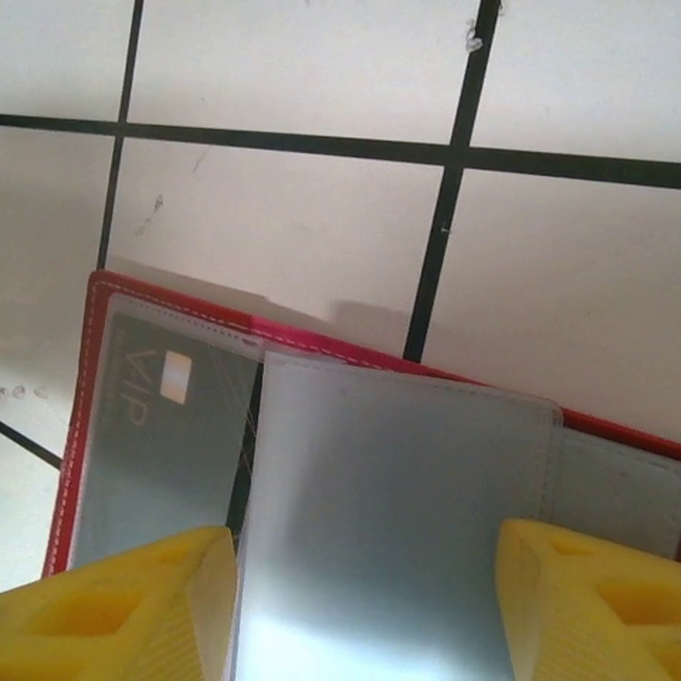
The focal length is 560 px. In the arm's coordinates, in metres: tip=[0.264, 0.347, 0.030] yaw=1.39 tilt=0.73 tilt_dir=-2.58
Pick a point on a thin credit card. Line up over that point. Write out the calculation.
Thin credit card: pixel (172, 422)
Spot straight below the gripper: (394, 537)
Gap right in the image ≈ -0.058 m
Gap up in the image ≈ 0.020 m
Image right, in the arm's axes = (cos(yaw), sin(yaw)) = (cos(1.39), sin(1.39)) = (0.180, 0.984)
Image up, in the arm's axes = (-sin(yaw), cos(yaw)) = (-0.984, 0.180)
Move = gap right * image right + gap up * image up = -0.058 * (0.180, 0.984) + 0.020 * (-0.984, 0.180) = (-0.030, -0.053) m
New position = tip + move = (0.264, 0.347) + (-0.030, -0.053) = (0.234, 0.294) m
Length of the move = sqrt((-0.030)^2 + (-0.053)^2) = 0.061 m
Already lined up (within 0.02 m)? 0.061 >= 0.02, so no
